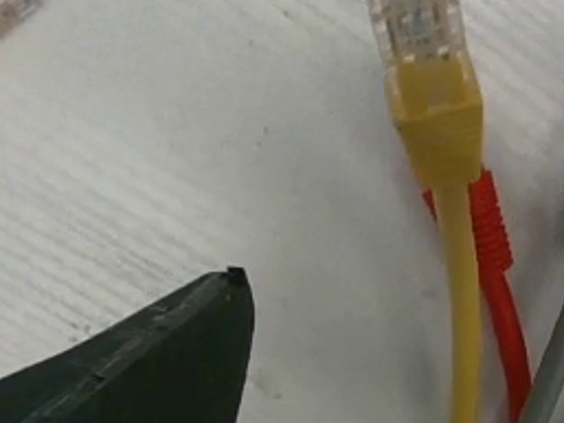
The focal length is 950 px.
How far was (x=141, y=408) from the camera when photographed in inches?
4.45

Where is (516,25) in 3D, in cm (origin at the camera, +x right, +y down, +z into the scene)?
(5.1, -4.1, 20.1)

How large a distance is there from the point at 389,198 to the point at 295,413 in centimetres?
5.4

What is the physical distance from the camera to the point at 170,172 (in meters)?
0.21

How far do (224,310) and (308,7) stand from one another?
0.09 metres

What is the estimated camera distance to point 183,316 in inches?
5.04

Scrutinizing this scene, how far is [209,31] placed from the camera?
0.686 ft

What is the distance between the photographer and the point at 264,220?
21.4 centimetres

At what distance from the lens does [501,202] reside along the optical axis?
208 mm

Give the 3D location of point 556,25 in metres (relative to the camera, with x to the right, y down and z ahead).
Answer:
(0.060, -0.041, 0.200)

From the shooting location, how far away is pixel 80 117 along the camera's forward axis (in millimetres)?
215

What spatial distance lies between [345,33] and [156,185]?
0.171 feet

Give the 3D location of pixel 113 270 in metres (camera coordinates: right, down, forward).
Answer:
(-0.035, 0.013, 0.220)

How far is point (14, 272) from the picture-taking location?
22.2 cm

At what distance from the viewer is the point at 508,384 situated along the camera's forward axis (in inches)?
8.30

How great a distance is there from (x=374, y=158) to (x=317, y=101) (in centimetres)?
1.7
